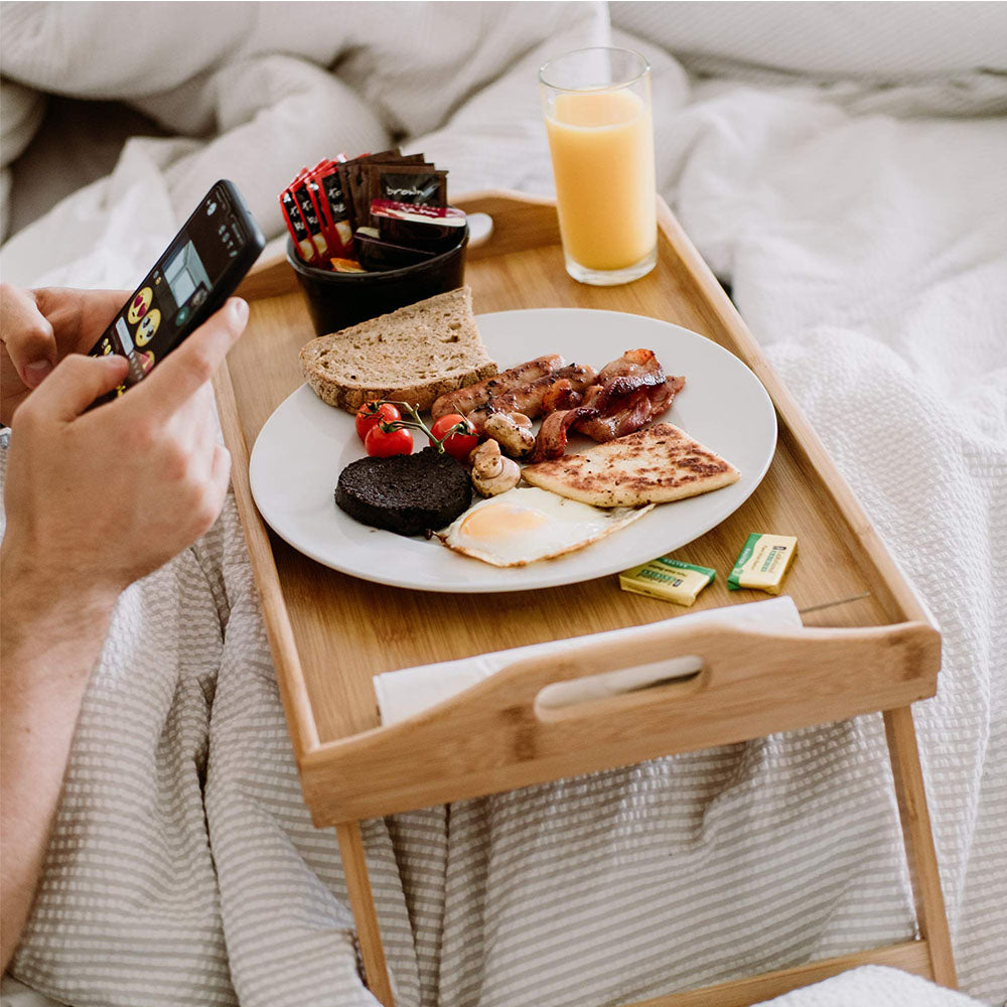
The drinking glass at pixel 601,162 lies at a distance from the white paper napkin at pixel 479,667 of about 44.9 cm.
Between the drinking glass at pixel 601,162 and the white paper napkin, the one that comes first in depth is the white paper napkin.
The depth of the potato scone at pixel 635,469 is 98.6 cm.
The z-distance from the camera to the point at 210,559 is 112.5 cm.
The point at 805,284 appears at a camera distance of 140.7 cm.
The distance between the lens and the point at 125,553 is 91.9 cm.
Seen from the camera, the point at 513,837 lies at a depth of 95.5 cm.
